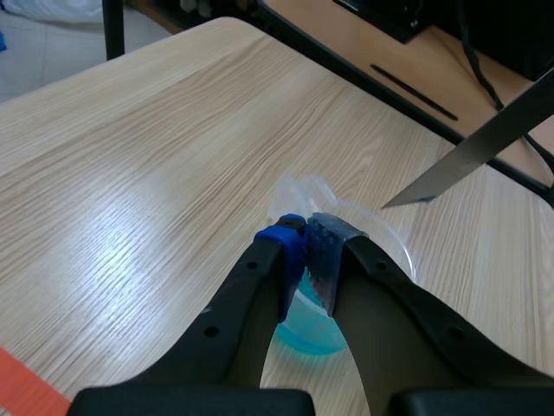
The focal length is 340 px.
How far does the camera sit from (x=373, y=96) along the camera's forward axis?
53.9 cm

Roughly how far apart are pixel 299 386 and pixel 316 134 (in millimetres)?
296

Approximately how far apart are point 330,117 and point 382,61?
24.8 centimetres

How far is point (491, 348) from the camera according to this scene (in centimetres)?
6.1

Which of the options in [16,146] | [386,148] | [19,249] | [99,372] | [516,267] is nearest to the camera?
[99,372]

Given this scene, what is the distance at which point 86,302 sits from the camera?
242 millimetres

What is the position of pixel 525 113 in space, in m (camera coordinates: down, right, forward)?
(-0.040, 0.095, 0.130)

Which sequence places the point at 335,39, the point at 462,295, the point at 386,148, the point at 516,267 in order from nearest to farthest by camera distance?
the point at 462,295 < the point at 516,267 < the point at 386,148 < the point at 335,39

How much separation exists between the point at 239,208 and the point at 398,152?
10.09 inches

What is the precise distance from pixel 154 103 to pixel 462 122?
49.3cm

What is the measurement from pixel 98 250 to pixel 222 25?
42.4 centimetres

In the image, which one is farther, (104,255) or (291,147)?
(291,147)

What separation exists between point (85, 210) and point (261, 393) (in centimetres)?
29.0

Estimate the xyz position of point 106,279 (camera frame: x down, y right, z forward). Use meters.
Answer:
(0.048, -0.132, 0.256)

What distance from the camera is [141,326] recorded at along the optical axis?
0.244 metres

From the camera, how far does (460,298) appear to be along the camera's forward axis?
1.131 feet

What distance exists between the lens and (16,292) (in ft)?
0.765

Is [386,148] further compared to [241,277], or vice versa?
[386,148]

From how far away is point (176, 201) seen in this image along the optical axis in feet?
1.032

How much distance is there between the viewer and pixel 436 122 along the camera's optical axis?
548mm

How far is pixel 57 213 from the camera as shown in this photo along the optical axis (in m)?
0.275

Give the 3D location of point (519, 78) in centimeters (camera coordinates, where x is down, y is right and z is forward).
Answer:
(-32.7, 57.0, 80.0)
